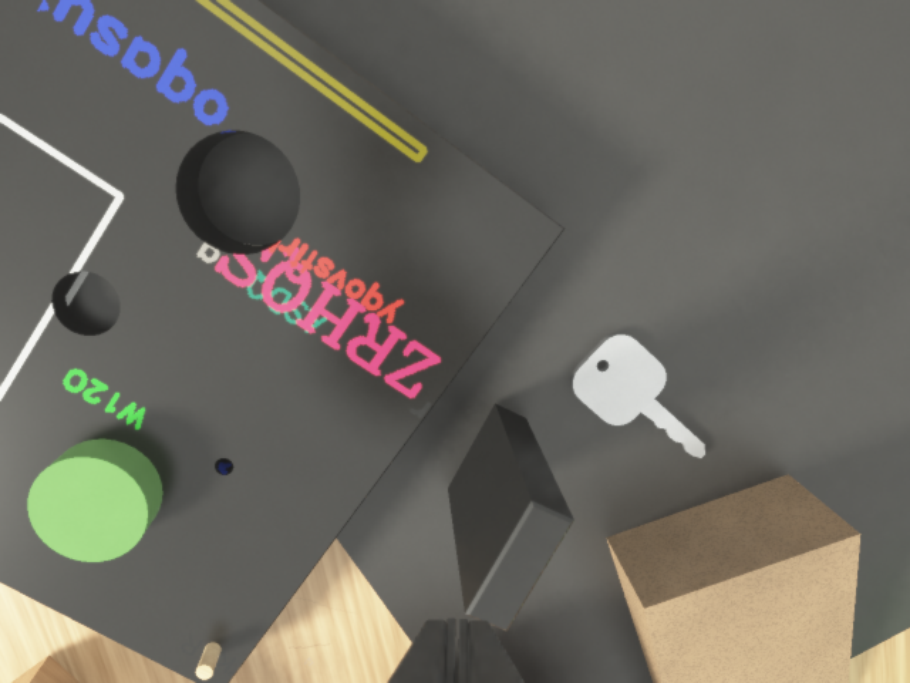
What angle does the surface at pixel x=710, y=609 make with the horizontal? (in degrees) about 20 deg
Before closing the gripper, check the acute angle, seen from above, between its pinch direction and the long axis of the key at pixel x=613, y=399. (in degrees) about 41 deg
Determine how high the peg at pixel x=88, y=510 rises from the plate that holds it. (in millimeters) about 12 millimetres
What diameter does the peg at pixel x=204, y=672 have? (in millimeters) about 5 millimetres
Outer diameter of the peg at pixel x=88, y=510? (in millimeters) about 31 millimetres
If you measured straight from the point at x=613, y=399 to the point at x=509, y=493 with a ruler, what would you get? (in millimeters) about 65 millimetres
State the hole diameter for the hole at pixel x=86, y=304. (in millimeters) about 18 millimetres
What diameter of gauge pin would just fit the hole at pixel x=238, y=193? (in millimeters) about 32 millimetres
